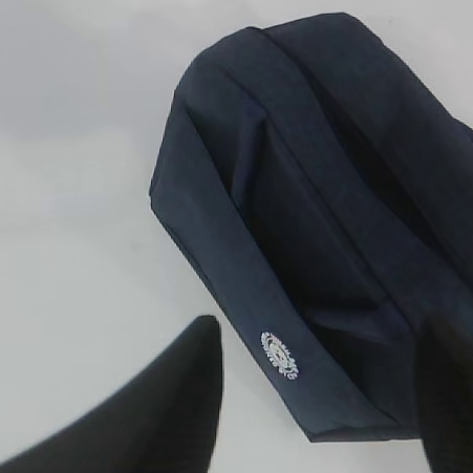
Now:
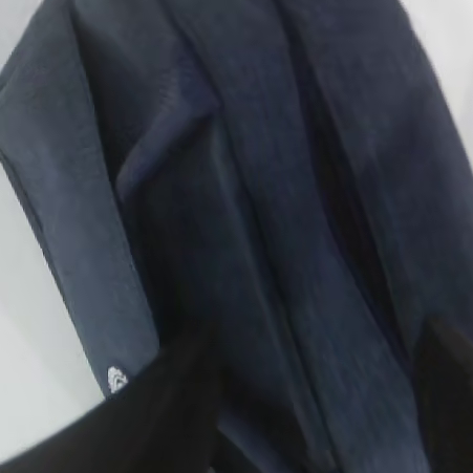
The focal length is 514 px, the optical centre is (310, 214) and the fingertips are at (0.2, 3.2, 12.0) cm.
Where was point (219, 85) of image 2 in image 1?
[263, 102]
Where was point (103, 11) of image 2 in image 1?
[203, 99]
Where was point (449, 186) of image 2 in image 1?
[438, 131]
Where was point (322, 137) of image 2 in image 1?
[345, 127]
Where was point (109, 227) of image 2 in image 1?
[235, 226]
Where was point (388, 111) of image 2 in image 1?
[384, 99]
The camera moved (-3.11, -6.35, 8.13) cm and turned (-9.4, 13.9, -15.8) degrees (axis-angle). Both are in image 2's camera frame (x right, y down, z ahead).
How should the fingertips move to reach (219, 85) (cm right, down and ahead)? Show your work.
Same point in image 1: (263, 102)
Lens distortion: small
With the camera's turn undone = (263, 102) rotated by (9.4, -13.9, 15.8) degrees = (176, -25)
Parallax in y = -25 - 85 = -110 px
Pixels from centre = -25 - 214 = -239 px
Depth = (focal length * move down - pixels from centre * move ahead) / parallax = (514 * (-6.35) - (-239) * 8.13) / (-110) = (-3263.9 - (-1943.07)) / (-110) = -1320.83 / (-110) = 12.0 cm
Right of the camera = (x - centre x) * depth / focal length = (219 - 310) * 12.0 / 514 = -2.1 cm
Down from the camera = (y - centre y) * depth / focal length = (85 - 214) * 12.0 / 514 = -3.0 cm
From the fingertips = (right, down, depth) - fingertips = (-2.1, -3.0, 12.0) - (0.2, 3.2, 12.0) = (-2.3, -6.2, 0.0) cm
Between the fingers? no
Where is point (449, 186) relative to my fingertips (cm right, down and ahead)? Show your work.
Same point in image 1: (438, 131)
Lens distortion: small
With the camera's turn undone = (438, 131) rotated by (9.4, -13.9, 15.8) degrees = (343, 68)
Parallax in y = 68 - 186 = -118 px
Pixels from centre = 68 - 214 = -146 px
Depth = (focal length * move down - pixels from centre * move ahead) / parallax = (514 * (-6.35) - (-146) * 8.13) / (-118) = (-3263.9 - (-1186.98)) / (-118) = -2076.92 / (-118) = 17.6 cm
Right of the camera = (x - centre x) * depth / focal length = (449 - 310) * 17.6 / 514 = 4.8 cm
Down from the camera = (y - centre y) * depth / focal length = (186 - 214) * 17.6 / 514 = -1.0 cm
From the fingertips = (right, down, depth) - fingertips = (4.8, -1.0, 17.6) - (0.2, 3.2, 12.0) = (4.6, -4.2, 5.6) cm
Between the fingers? no
